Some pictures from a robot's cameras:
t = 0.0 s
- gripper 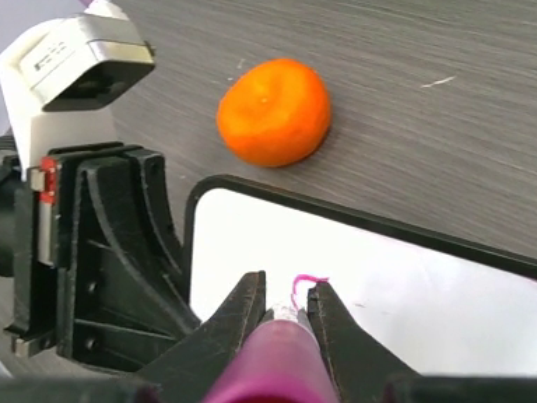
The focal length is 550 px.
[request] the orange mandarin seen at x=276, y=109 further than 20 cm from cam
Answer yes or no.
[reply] Yes
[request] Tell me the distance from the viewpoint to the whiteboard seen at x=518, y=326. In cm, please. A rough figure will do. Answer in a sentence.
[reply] As far as I can tell, the whiteboard seen at x=518, y=326 is 18 cm from the camera.
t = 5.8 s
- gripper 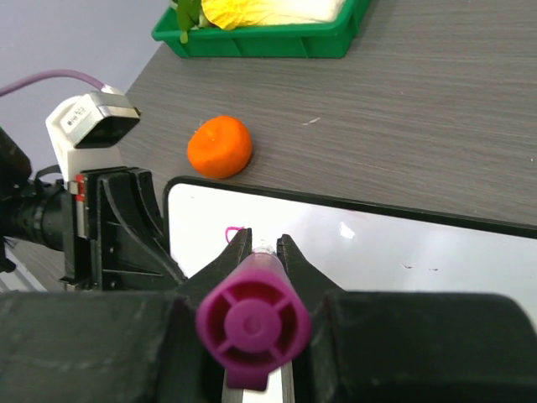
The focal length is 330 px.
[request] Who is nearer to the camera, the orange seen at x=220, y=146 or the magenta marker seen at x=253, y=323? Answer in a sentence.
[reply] The orange seen at x=220, y=146 and the magenta marker seen at x=253, y=323 differ in depth, and the closer of them is the magenta marker.
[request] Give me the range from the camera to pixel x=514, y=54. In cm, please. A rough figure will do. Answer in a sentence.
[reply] Looking through the camera, pixel x=514, y=54 is about 35 cm away.
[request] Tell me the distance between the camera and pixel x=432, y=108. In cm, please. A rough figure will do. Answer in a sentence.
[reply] The distance between the lens and pixel x=432, y=108 is 36 cm.
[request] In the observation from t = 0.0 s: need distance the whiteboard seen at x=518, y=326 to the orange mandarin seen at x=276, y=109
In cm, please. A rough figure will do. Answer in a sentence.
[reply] The real-world distance between the whiteboard seen at x=518, y=326 and the orange mandarin seen at x=276, y=109 is approximately 25 cm.
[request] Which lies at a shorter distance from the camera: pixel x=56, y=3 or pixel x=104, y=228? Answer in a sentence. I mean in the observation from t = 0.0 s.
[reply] Out of pixel x=56, y=3 and pixel x=104, y=228, closest to the camera is pixel x=104, y=228.
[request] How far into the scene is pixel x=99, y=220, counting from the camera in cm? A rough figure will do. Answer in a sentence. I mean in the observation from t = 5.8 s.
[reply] The z-distance from the camera to pixel x=99, y=220 is 25 cm.
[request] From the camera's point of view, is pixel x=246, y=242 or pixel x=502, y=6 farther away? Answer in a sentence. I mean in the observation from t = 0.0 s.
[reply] Comparing pixel x=502, y=6 with pixel x=246, y=242, the object at greater depth is pixel x=502, y=6.
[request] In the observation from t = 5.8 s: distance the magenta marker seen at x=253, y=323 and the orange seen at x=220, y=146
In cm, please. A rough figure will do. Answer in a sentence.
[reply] The magenta marker seen at x=253, y=323 and the orange seen at x=220, y=146 are 36 cm apart.
